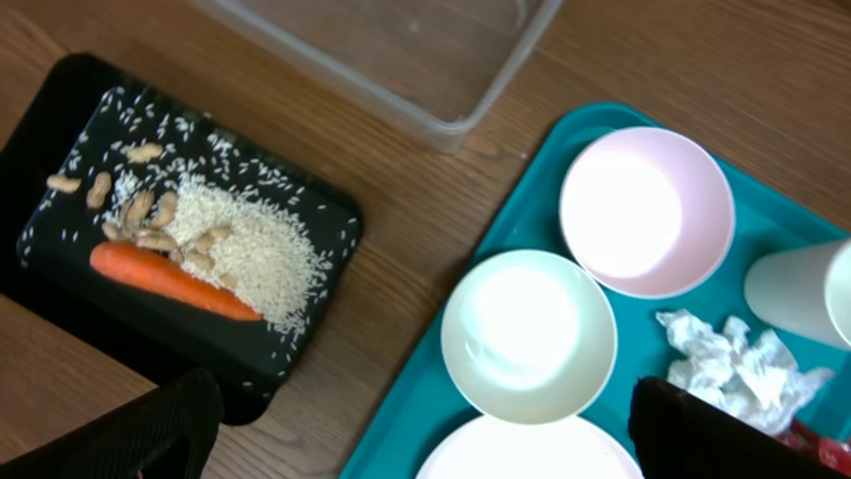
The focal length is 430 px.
**Question:** To move the carrot onto the spot of the cup by the shortest path, which way does it go in the image, right or left?
**Answer:** right

**Question:** Which side of the frame, right or left, holds the carrot?
**Answer:** left

**Question:** Could the gripper sweep through the whole right half of the photo and hit the cup?
**Answer:** yes

